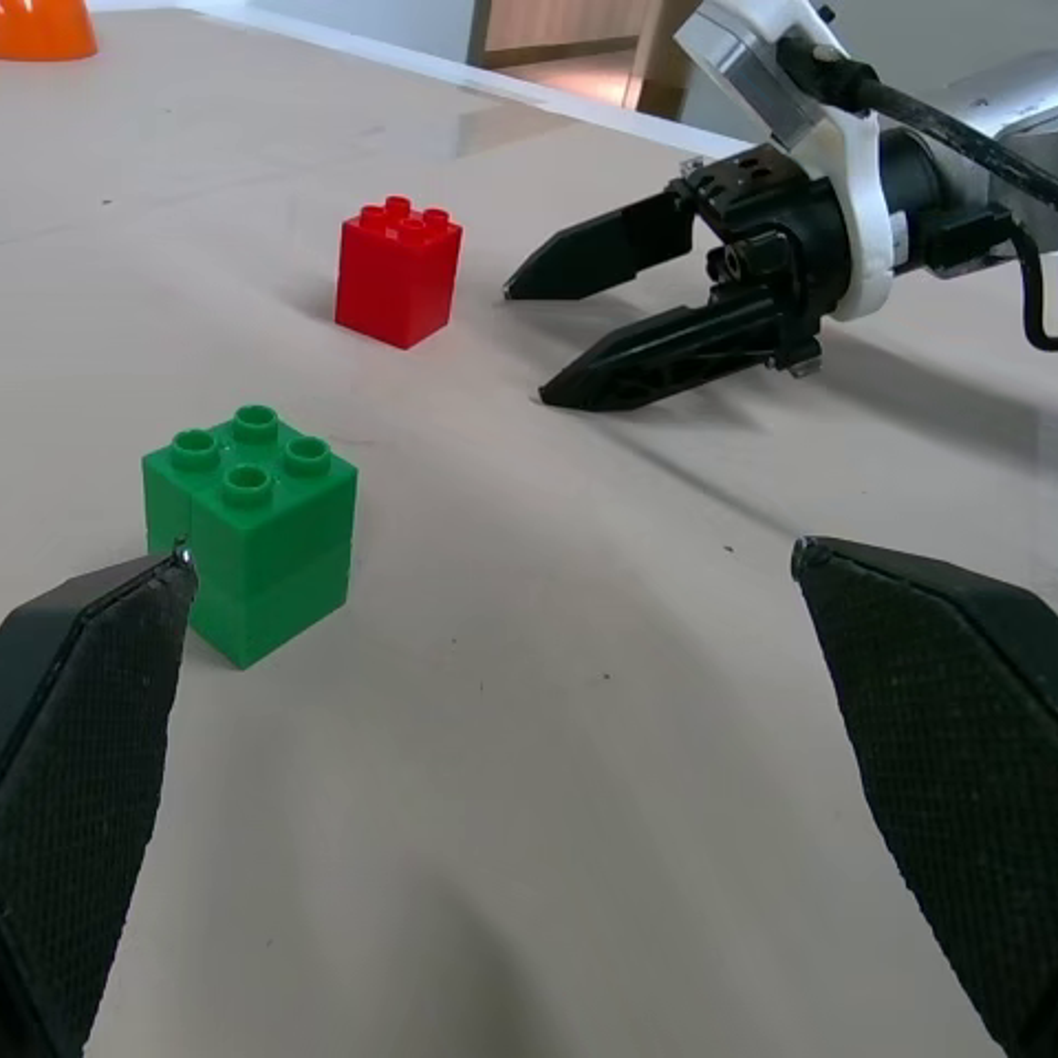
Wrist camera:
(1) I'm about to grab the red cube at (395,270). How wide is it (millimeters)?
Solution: 41mm.
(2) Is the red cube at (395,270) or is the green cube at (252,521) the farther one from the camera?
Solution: The red cube.
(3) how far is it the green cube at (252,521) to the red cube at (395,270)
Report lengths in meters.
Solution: 0.153m.
